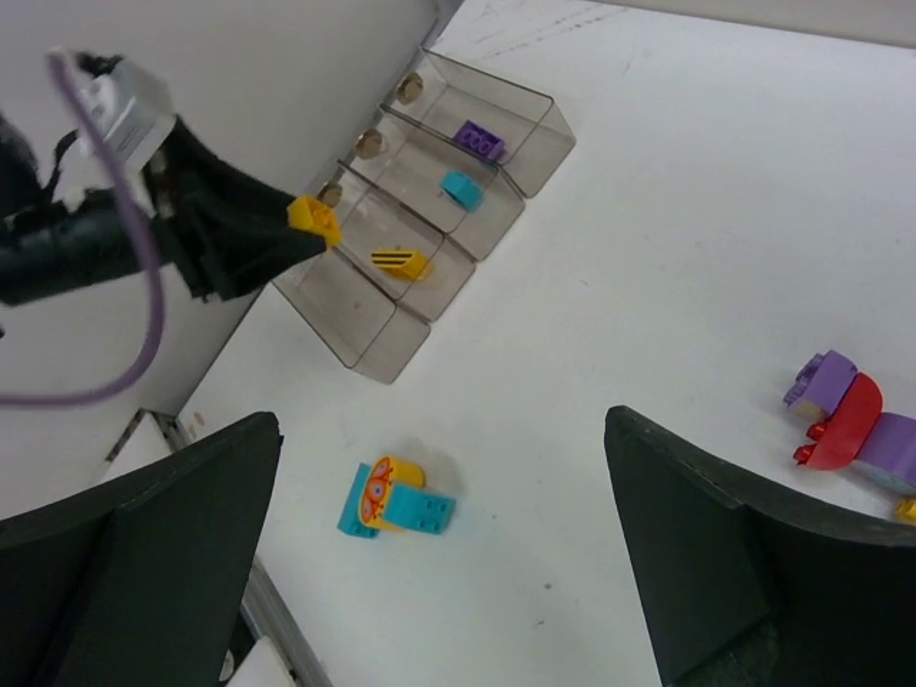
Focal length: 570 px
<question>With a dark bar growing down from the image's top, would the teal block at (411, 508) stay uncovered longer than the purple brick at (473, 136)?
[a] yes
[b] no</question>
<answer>[a] yes</answer>
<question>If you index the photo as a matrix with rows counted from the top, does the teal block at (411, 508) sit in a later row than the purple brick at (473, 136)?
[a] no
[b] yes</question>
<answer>[b] yes</answer>
